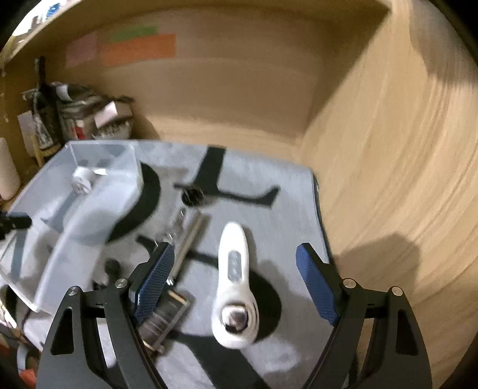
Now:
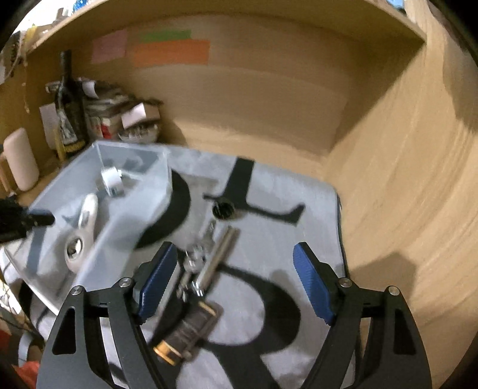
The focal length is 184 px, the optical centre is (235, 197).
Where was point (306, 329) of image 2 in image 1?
[288, 316]
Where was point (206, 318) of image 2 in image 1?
[176, 308]
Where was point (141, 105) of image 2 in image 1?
[112, 103]
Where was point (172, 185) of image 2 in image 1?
[142, 178]
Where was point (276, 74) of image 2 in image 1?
[243, 59]
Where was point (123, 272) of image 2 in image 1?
[95, 267]
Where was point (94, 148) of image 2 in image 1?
[68, 149]
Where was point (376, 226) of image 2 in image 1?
[355, 199]
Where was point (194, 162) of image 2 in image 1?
[165, 154]
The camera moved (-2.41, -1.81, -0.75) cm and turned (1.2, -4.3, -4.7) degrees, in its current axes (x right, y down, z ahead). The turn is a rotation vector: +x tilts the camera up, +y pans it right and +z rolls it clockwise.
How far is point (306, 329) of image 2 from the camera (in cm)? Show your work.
Same point in image 1: (288, 316)
Lens distortion: too large to triangulate
Depth ≈ 15.9 cm
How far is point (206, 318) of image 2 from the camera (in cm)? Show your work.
Same point in image 1: (176, 308)
Lens distortion: too large to triangulate
Depth ≈ 15.4 cm
